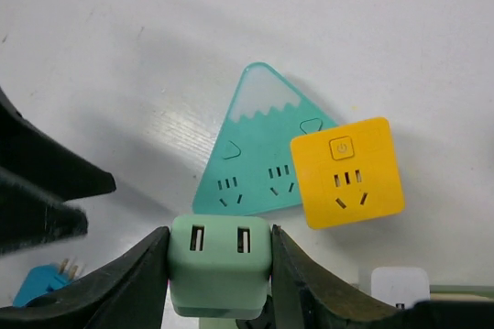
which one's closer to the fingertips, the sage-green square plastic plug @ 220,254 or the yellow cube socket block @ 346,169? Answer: The sage-green square plastic plug.
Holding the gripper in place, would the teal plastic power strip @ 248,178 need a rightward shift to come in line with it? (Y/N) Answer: N.
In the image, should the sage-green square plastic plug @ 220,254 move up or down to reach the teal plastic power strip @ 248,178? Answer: Up.
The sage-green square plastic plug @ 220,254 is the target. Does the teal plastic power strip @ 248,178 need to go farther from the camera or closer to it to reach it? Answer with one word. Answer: Closer.
